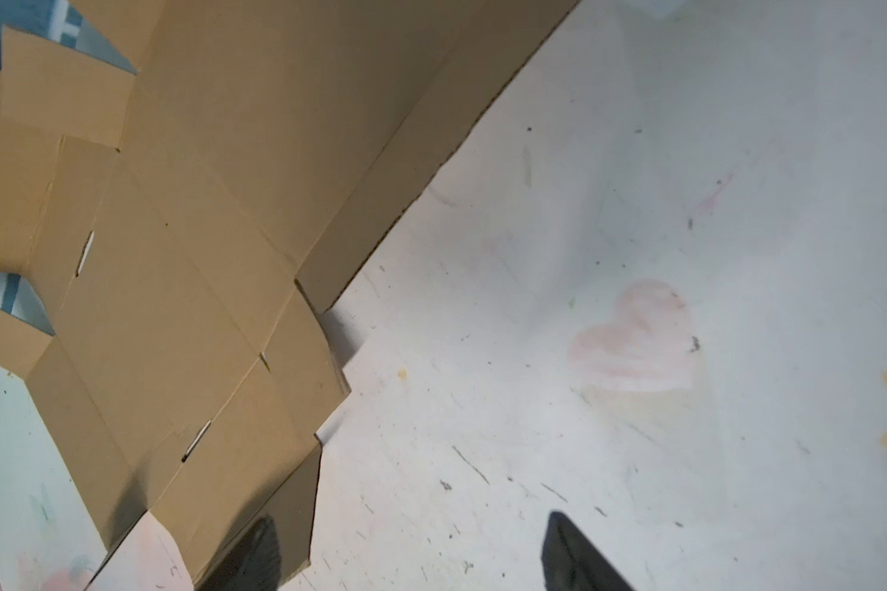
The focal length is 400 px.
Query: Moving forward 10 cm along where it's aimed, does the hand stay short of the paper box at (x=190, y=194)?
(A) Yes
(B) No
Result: A
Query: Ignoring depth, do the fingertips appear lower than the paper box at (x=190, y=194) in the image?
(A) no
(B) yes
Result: B
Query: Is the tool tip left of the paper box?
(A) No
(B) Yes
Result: A
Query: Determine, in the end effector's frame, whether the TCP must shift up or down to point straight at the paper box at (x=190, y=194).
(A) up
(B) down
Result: A
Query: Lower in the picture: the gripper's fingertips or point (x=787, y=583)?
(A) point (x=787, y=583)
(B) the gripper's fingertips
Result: A
